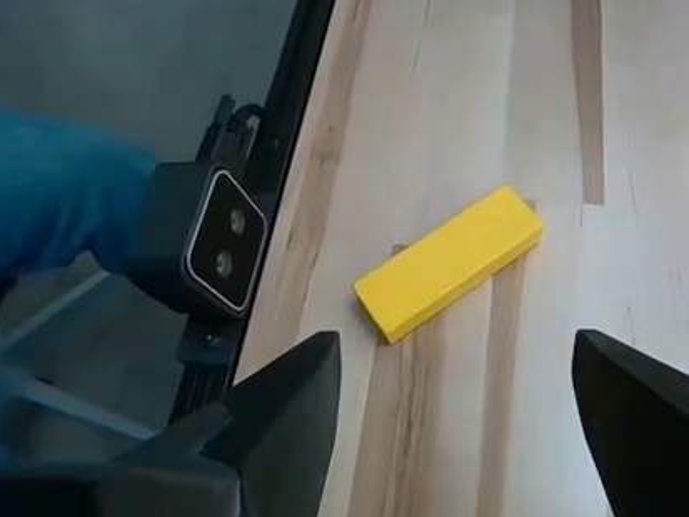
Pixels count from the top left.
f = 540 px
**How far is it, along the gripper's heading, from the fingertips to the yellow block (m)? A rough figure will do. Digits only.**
0.10

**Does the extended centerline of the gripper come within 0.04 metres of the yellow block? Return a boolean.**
true

